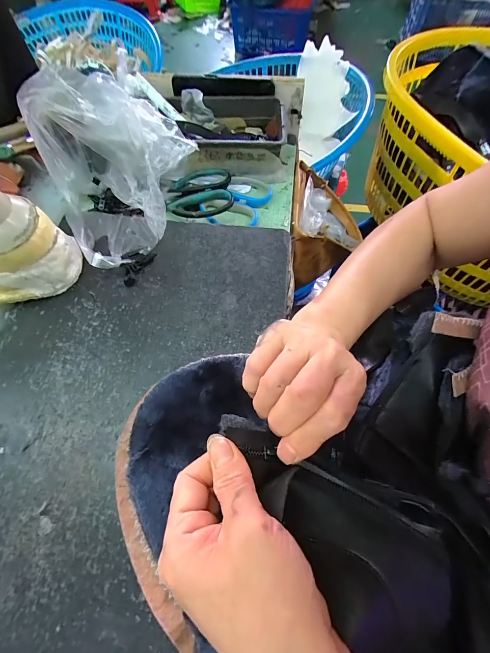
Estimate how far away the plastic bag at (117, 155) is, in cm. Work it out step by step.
Opposite edges: (43, 66), (126, 262)
Real span ≈ 25.1 cm
Span in pixels = √((126 − 43)² + (262 − 66)²) = 213 px
Focal length ≈ 300 px
Depth = focal length × real span / span in pixels = 300 × 25.1 / 213 = 35.4 cm
